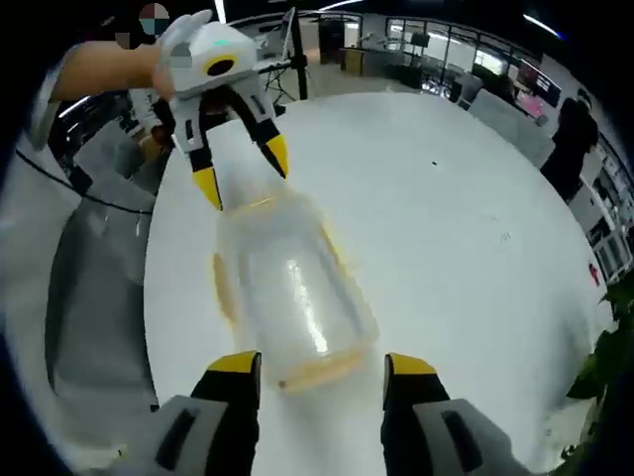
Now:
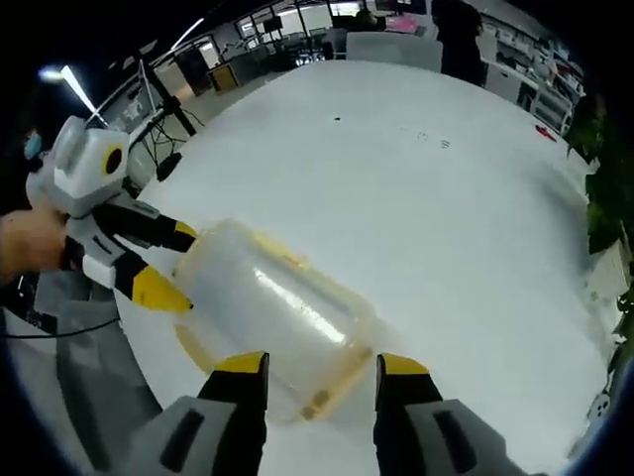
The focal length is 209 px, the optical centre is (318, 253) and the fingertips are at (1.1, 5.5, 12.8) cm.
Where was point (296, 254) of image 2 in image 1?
[347, 257]
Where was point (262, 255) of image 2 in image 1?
[318, 239]
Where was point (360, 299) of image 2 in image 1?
[374, 323]
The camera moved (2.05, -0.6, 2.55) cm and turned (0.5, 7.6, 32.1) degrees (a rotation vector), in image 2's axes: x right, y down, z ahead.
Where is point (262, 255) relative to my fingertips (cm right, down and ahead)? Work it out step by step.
In image 1: (318, 239)
Lens distortion: too large to triangulate
Depth ~ 25.0 cm
Right of the camera ~ -6.9 cm
Down from the camera ~ 0.2 cm
Offset = (right, down, depth) - fingertips = (-6.9, 0.2, 25.0) - (1.1, 5.5, 12.8) = (-8.0, -5.3, 12.2) cm
Would the fingertips close on that exact spot? no
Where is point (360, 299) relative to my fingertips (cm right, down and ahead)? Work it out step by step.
In image 1: (374, 323)
Lens distortion: too large to triangulate
Depth ~ 20.4 cm
Right of the camera ~ 4.2 cm
Down from the camera ~ 4.7 cm
Offset = (right, down, depth) - fingertips = (4.2, 4.7, 20.4) - (1.1, 5.5, 12.8) = (3.1, -0.8, 7.6) cm
Would the fingertips close on that exact spot? no
